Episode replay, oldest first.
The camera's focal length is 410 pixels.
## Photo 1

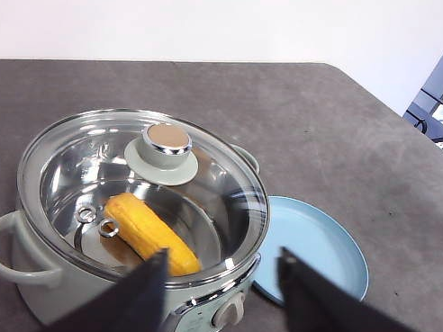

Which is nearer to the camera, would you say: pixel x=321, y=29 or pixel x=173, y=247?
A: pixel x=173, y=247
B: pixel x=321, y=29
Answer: A
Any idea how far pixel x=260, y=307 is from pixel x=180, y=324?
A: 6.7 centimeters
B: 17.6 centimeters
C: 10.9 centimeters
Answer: B
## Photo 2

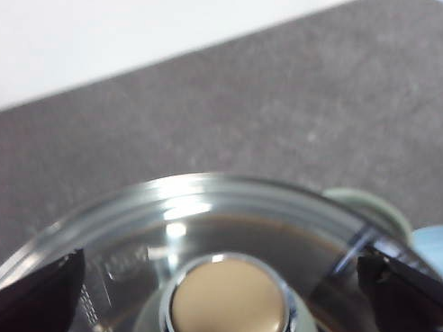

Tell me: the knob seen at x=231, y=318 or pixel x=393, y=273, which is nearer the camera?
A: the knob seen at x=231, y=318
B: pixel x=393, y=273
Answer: B
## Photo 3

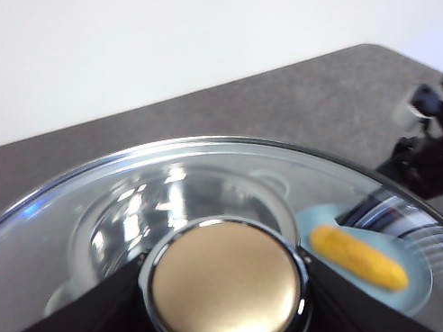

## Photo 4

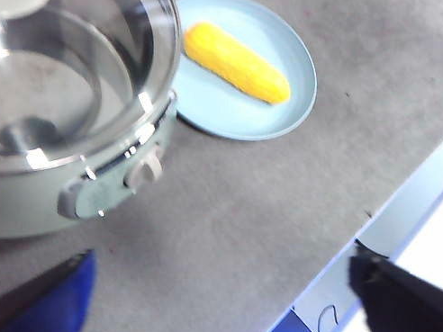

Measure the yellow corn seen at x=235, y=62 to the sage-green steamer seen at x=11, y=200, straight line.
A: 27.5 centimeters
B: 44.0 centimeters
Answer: A
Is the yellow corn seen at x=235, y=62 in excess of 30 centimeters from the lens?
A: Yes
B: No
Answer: A
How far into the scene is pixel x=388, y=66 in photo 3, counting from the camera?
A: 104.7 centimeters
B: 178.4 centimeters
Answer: A
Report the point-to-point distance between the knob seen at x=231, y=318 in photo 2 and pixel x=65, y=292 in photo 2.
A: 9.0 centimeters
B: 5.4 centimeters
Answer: B
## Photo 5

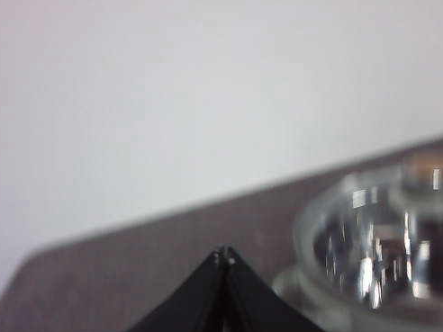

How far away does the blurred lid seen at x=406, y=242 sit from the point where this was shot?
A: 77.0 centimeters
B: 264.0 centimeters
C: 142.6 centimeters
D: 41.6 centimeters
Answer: D
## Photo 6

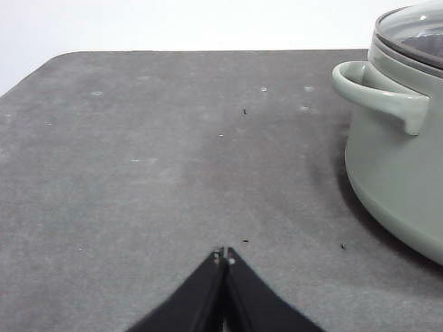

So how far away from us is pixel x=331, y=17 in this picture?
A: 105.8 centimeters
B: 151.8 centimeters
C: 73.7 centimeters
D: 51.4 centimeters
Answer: C
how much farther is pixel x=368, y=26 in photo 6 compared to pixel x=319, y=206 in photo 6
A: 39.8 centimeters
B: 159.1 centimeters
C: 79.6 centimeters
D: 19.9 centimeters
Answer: A
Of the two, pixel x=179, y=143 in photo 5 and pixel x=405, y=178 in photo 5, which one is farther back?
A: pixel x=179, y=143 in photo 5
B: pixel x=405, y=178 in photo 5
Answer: A
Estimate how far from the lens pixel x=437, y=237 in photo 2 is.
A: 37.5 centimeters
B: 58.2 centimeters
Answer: A
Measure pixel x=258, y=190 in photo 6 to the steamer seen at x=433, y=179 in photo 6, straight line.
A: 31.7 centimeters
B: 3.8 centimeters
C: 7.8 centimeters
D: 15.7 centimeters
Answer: D
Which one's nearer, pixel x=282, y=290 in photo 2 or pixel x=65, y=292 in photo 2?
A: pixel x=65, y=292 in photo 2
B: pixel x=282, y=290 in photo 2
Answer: A
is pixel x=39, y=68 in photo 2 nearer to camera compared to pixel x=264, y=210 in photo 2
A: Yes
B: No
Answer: B
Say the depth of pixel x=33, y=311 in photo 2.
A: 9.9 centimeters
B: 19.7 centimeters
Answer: A
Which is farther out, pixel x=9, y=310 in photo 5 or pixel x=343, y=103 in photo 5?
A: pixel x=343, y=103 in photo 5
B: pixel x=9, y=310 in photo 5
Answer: A
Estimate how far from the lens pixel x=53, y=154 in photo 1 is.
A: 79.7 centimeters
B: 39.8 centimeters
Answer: B
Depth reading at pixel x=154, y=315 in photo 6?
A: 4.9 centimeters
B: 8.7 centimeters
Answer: B
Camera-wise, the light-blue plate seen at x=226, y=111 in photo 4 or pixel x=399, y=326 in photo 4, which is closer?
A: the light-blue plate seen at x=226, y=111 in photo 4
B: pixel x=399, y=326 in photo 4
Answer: B
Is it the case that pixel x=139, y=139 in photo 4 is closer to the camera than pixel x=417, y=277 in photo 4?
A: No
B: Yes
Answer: A
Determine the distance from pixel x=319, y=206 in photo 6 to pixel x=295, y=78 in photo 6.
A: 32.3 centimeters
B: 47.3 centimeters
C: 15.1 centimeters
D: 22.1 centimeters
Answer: A
